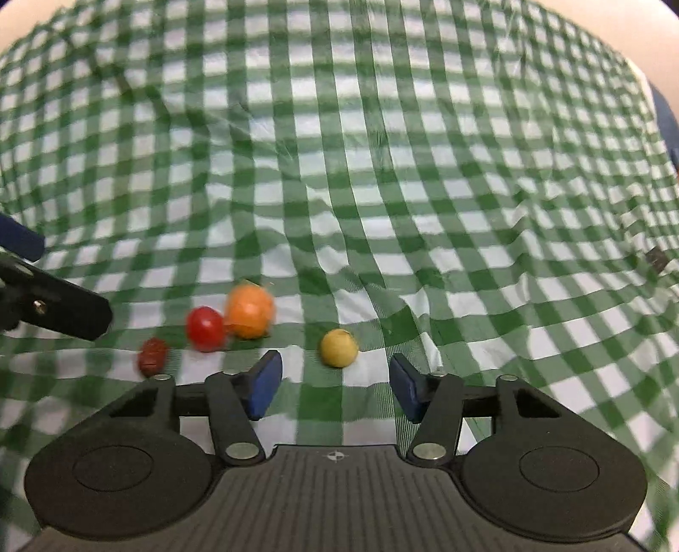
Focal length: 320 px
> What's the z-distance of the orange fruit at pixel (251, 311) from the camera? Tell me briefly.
Estimated at 21.3 cm.
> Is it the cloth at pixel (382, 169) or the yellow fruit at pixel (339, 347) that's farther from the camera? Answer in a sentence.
The farther one is the cloth.
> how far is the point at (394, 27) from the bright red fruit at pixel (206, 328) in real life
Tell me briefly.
Roughly 48.8 cm in a straight line.
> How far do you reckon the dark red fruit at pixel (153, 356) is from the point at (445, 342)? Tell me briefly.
About 21.1 cm.
